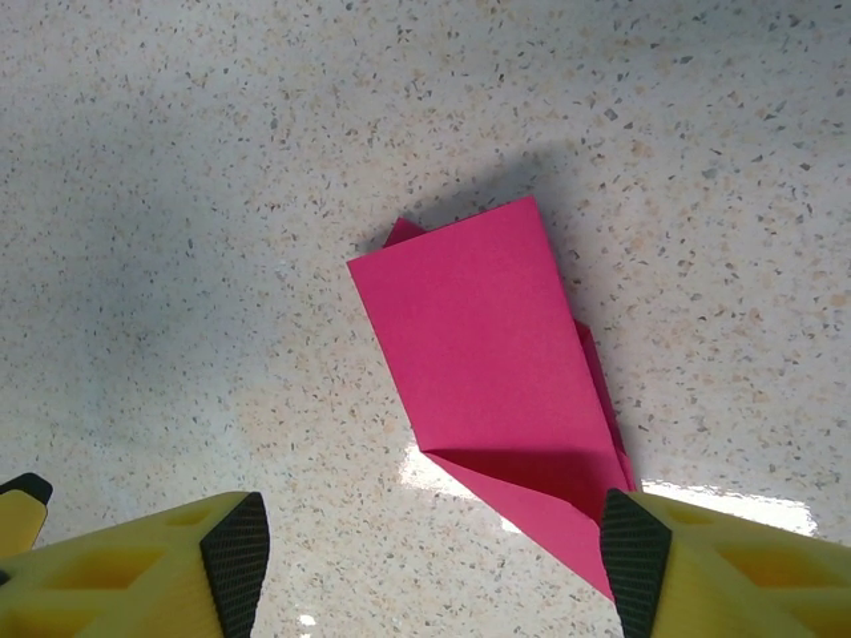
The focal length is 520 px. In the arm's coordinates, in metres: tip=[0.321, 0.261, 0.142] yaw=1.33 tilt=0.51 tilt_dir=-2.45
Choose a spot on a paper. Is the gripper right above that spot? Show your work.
Paper: at (492, 362)
Spot straight below the gripper: (560, 367)
Offset right in the picture ~ -0.027 m
Offset up in the picture ~ -0.002 m
Picture right, in the arm's axes = (cos(yaw), sin(yaw)) = (cos(1.33), sin(1.33)) = (0.238, 0.971)
Picture up, in the arm's axes = (-sin(yaw), cos(yaw)) = (-0.971, 0.238)
Move = offset right * picture right + offset up * picture up = -0.027 * (0.238, 0.971) + (-0.002) * (-0.971, 0.238) = (-0.004, -0.027) m
Target = tip + move = (0.321, 0.261) + (-0.004, -0.027) = (0.317, 0.234) m
Distance to move = sqrt((-0.004)**2 + (-0.027)**2) = 0.027 m
Lined up (within 0.02 m)? 0.027 >= 0.02, so no
